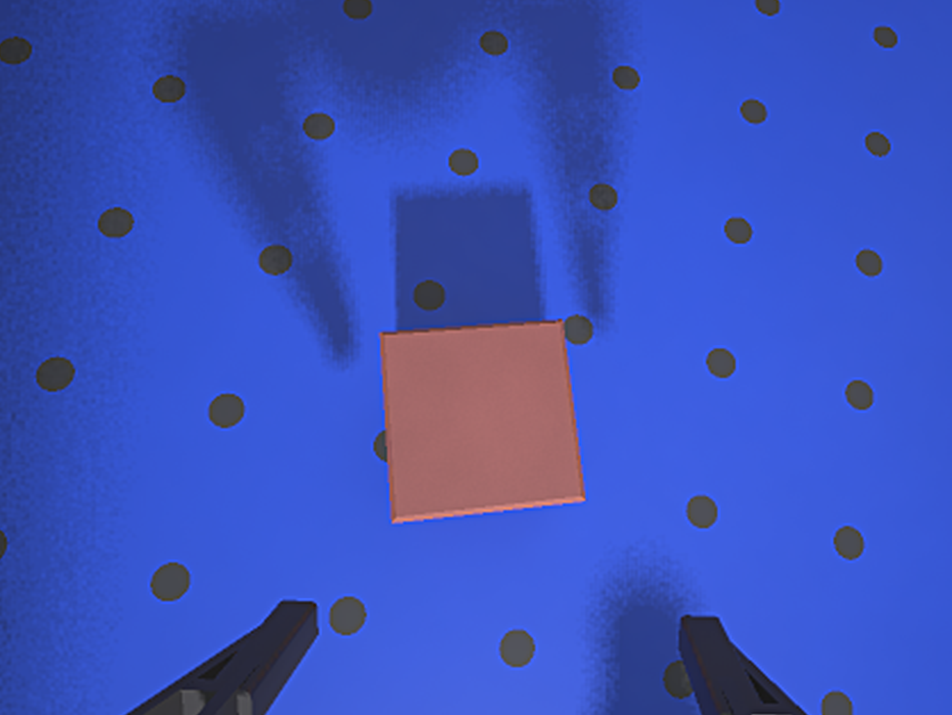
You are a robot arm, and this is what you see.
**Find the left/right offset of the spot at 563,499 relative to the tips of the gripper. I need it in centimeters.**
right by 1.5 cm

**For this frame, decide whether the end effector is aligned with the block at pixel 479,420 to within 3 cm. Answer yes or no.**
no

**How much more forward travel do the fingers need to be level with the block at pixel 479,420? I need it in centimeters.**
~3.0 cm

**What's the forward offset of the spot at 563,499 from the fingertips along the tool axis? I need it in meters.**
~0.027 m

